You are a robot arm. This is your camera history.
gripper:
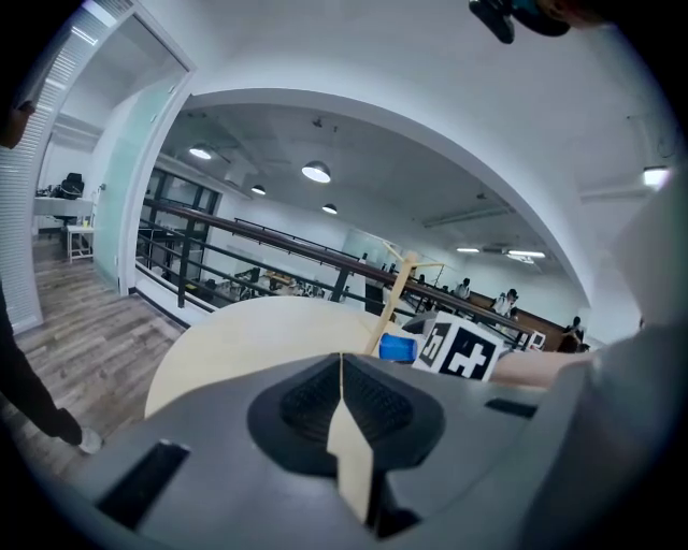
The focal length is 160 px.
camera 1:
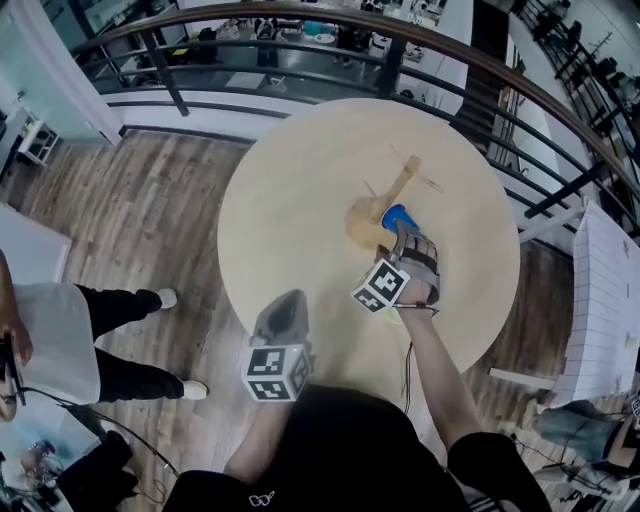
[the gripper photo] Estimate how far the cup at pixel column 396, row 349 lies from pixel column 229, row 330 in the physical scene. About 42.3 centimeters.
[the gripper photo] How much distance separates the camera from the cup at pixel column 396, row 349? About 33.0 centimeters.
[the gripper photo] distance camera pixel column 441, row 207 About 446.6 centimeters.
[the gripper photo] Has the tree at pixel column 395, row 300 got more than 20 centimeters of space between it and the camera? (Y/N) Y.
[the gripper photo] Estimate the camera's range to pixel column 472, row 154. About 90.8 centimeters.
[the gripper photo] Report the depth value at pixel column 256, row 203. About 568.3 centimeters.
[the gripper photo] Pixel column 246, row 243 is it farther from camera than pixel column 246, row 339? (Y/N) Y.
